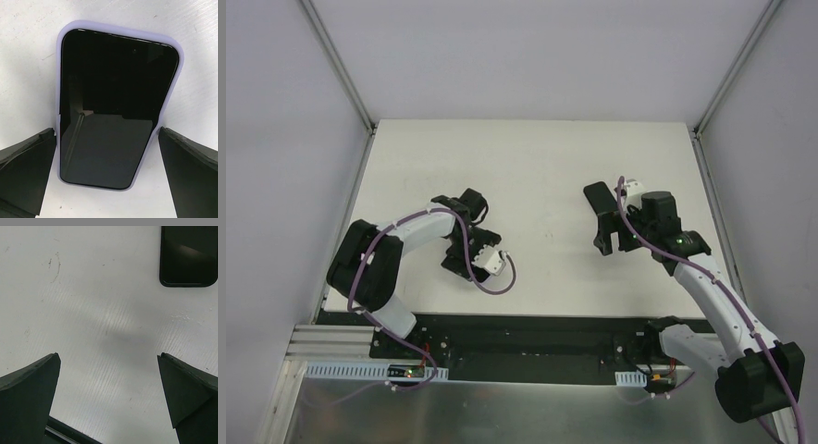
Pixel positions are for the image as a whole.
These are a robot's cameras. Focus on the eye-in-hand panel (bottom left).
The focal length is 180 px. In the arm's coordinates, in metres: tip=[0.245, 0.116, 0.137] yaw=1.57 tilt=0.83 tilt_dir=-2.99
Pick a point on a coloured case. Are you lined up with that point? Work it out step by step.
Coloured case: at (190, 255)
Where the gripper would land if lowered straight down: (123, 343)
Error right in the image ≈ 0.091 m
Error up in the image ≈ 0.120 m
Image right, in the arm's axes = (cos(yaw), sin(yaw)) = (cos(1.57), sin(1.57)) = (0.001, 1.000)
Image up, in the arm's axes = (-sin(yaw), cos(yaw)) = (-1.000, 0.001)
Move = error right × image right + error up × image up = 0.091 × (0.001, 1.000) + 0.120 × (-1.000, 0.001) = (-0.120, 0.091) m
New position = tip + move = (0.245, 0.116) + (-0.120, 0.091) = (0.125, 0.207) m
Distance to move = √((-0.120)² + 0.091²) = 0.151 m
Lined up (within 0.02 m)? 0.151 ≥ 0.02, so no
